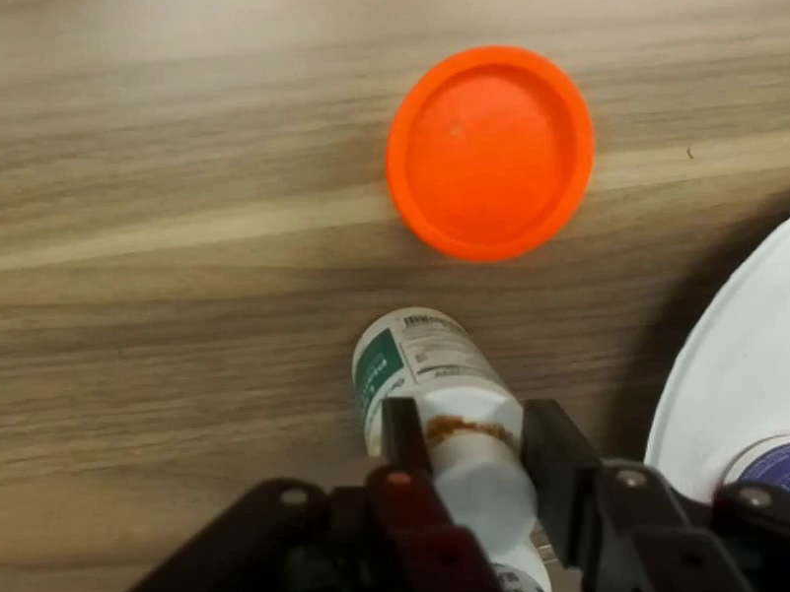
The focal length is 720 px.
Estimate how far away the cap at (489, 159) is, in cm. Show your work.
Actual size: about 5.0 cm
Opposite edges: (489, 46), (489, 260)
Apparent size = 260 - 46 = 214 px
Distance from the camera = focal length * actual size / apparent size = 720 * 5.0 / 214 = 16.8 cm
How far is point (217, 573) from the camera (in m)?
0.10
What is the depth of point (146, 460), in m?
0.26
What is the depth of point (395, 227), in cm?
23.5
